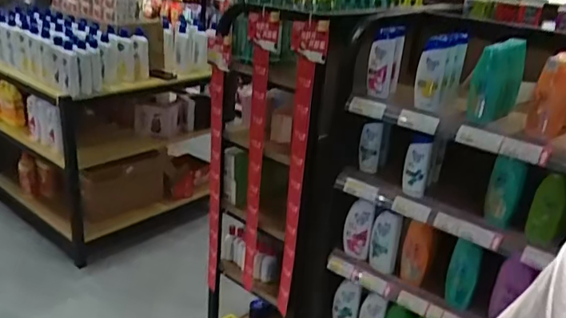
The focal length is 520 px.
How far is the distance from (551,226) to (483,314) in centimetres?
30.4

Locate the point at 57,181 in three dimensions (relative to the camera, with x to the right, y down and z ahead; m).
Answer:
(-1.136, 0.115, 2.630)

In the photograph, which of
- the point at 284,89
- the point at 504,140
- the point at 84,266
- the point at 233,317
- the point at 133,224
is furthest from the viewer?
the point at 133,224

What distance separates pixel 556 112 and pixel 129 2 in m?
2.282

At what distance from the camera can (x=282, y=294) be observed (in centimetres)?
164.9

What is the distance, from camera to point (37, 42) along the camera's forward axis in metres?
2.424

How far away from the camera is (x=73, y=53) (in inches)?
85.25

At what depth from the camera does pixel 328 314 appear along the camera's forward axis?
64.33 inches

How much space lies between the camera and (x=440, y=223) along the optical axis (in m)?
1.246

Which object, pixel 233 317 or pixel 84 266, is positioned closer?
pixel 233 317

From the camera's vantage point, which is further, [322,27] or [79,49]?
[79,49]

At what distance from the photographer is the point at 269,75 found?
149.2 cm

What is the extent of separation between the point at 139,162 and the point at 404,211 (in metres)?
1.734

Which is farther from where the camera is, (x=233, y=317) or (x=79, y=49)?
(x=79, y=49)

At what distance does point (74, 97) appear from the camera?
7.846ft

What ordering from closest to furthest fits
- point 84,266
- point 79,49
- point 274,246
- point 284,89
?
point 284,89 → point 274,246 → point 79,49 → point 84,266

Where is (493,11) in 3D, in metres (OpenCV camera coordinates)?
(0.667, -0.467, 1.648)

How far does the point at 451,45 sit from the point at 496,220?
0.413 metres

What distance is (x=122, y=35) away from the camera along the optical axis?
100.12 inches

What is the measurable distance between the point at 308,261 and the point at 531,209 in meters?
0.652

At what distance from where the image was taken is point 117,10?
2711mm

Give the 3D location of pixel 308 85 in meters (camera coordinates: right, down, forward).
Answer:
(0.066, -0.191, 1.360)

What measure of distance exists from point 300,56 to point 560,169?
0.663m
